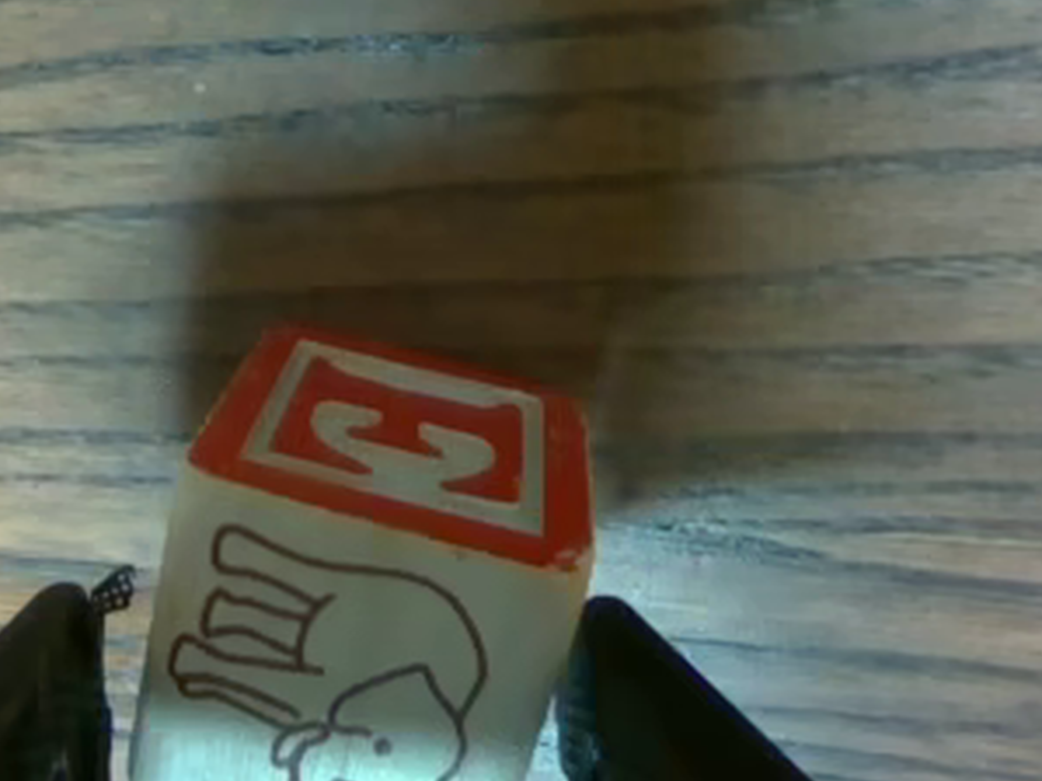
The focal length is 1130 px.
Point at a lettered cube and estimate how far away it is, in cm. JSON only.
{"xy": [378, 545], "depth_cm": 7.8}
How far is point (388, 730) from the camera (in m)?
0.08
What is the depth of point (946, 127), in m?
0.09
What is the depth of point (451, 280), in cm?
10.3
